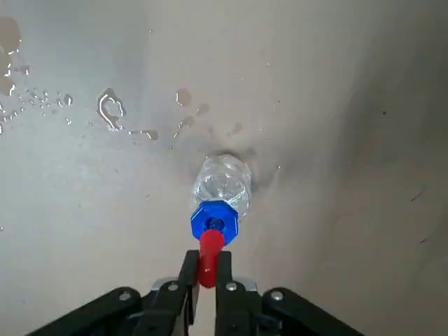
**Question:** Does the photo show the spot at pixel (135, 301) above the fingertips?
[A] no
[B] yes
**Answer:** [A] no

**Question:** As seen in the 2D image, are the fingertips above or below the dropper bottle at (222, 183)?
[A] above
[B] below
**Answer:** [B] below

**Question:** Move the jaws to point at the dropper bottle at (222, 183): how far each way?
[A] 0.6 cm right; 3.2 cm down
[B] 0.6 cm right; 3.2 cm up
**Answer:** [B] 0.6 cm right; 3.2 cm up

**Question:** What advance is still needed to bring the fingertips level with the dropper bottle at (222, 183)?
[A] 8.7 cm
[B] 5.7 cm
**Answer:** [A] 8.7 cm

